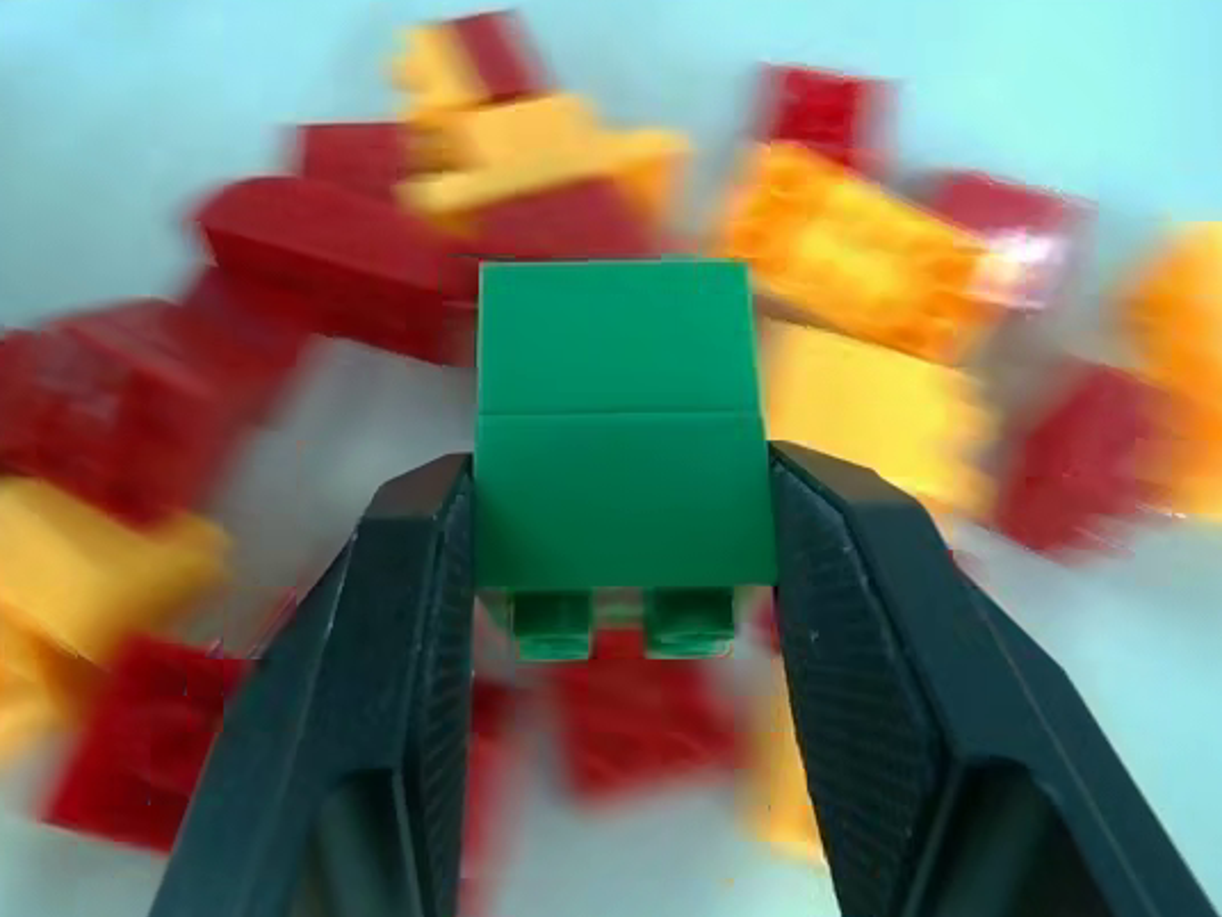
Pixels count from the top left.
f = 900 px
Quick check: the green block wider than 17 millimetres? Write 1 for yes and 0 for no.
1
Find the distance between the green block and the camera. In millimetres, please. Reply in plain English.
It's about 96 millimetres away.
